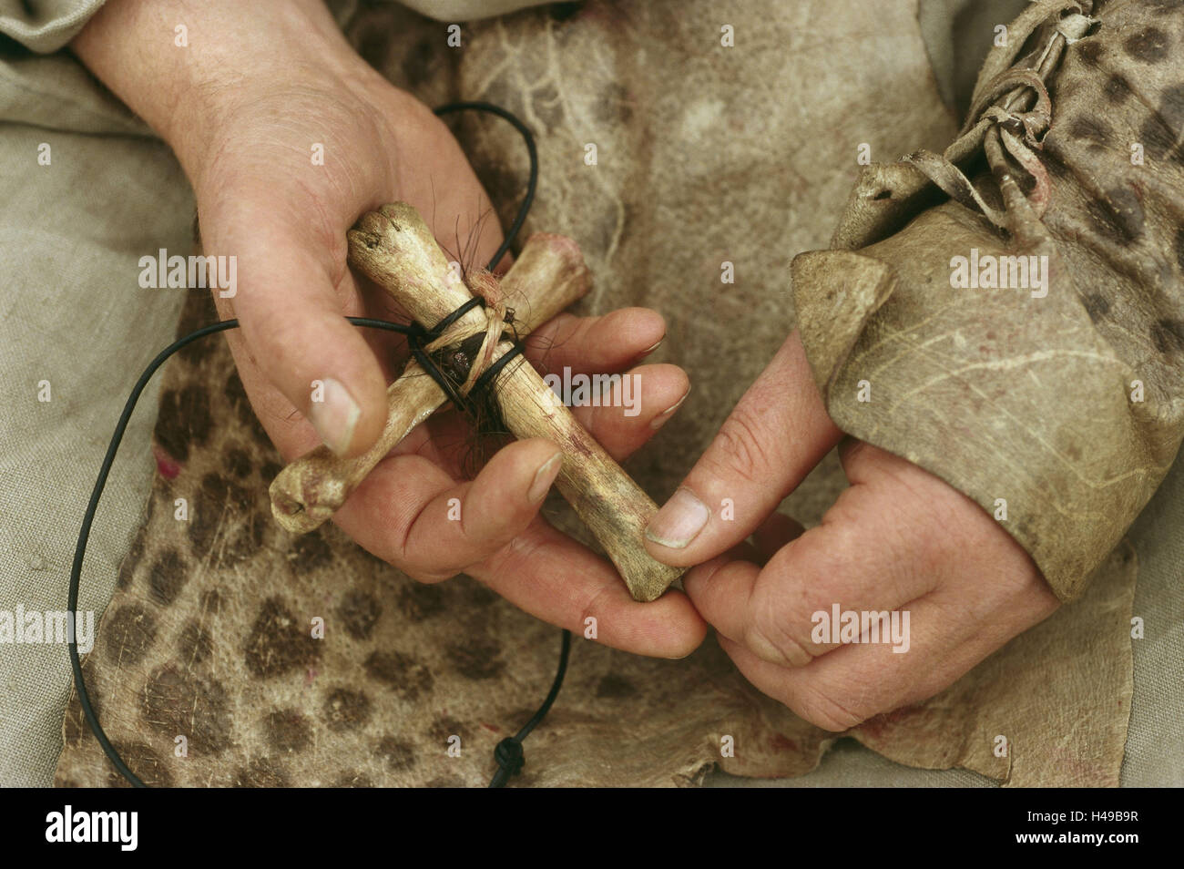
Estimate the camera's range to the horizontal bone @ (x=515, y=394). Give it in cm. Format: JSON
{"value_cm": 31.6}
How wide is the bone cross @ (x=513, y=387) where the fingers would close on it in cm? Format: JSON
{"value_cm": 9.3}
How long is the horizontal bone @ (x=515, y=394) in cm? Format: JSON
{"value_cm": 11.5}
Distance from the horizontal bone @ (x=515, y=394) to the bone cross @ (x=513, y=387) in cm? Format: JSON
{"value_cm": 0.2}
